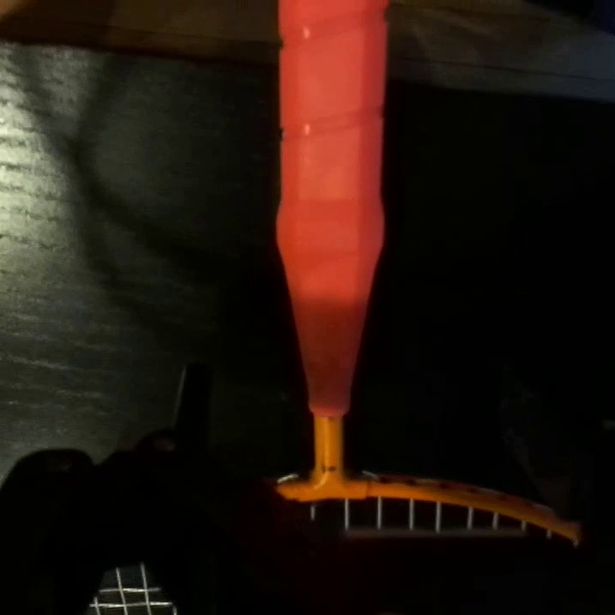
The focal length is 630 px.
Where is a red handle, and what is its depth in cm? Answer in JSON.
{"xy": [333, 28], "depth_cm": 13.6}
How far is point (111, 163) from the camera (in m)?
0.172
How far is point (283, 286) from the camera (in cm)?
18.4
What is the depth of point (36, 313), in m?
0.187
